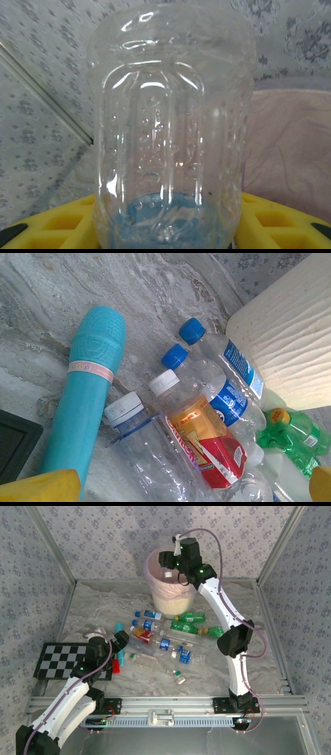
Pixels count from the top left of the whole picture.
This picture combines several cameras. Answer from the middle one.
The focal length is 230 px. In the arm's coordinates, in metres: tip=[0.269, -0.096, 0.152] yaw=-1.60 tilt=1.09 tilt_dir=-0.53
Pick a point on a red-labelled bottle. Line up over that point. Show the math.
Red-labelled bottle: pixel (204, 446)
Going straight down, the gripper lands at: (77, 491)
Gap right in the picture ≈ 0.094 m
Gap up in the picture ≈ 0.042 m
Picture right, in the arm's axes = (cos(yaw), sin(yaw)) = (cos(-1.60), sin(-1.60)) = (-0.029, -1.000)
Picture up, in the arm's axes = (-sin(yaw), cos(yaw)) = (1.000, -0.029)
Move = gap right · picture right + gap up · picture up = 0.094 · (-0.029, -1.000) + 0.042 · (1.000, -0.029) = (0.039, -0.095) m
New position = tip + move = (0.269, -0.096) + (0.039, -0.095) = (0.308, -0.191) m
Length of the move = √(0.039² + (-0.095)²) = 0.103 m
Lined up already (within 0.02 m)? 0.103 ≥ 0.02, so no
